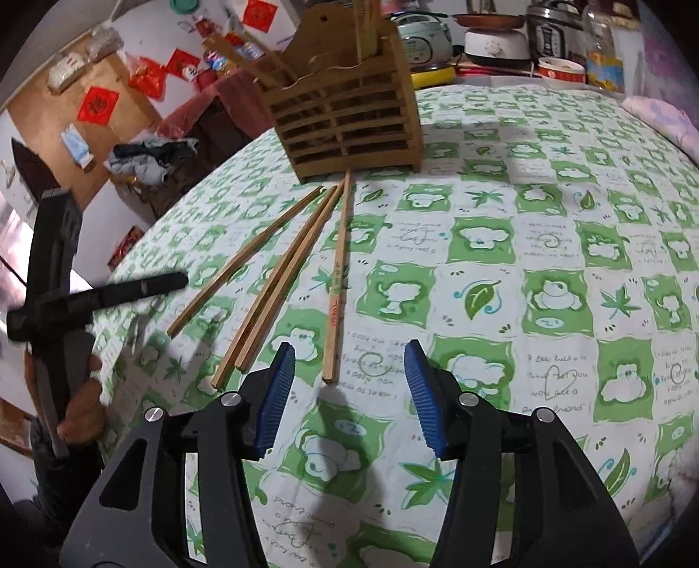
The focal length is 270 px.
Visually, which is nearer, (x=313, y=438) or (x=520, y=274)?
(x=313, y=438)

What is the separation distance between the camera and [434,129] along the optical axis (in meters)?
0.296

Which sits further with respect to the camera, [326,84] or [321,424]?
[326,84]

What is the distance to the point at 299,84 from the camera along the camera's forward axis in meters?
0.201

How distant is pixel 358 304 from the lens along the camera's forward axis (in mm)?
157

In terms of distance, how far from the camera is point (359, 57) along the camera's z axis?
6.69 inches

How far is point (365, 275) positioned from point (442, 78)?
2.000 ft

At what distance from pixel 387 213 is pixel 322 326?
104mm

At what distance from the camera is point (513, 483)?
68 mm

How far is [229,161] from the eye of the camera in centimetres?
53.7

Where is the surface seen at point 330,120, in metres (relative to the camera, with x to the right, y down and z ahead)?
(-0.019, -0.153, 0.225)

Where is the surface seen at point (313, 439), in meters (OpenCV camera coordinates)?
(-0.017, 0.076, 0.111)

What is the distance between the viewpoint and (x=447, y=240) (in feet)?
0.549

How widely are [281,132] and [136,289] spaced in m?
0.209

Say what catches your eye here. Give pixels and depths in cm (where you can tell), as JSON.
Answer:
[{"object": "slatted wooden utensil holder", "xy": [344, 114], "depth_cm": 21.6}, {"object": "pale green rice cooker", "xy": [426, 39]}]

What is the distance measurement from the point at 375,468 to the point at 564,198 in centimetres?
22.1

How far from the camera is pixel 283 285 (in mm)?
183

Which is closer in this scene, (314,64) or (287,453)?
(287,453)
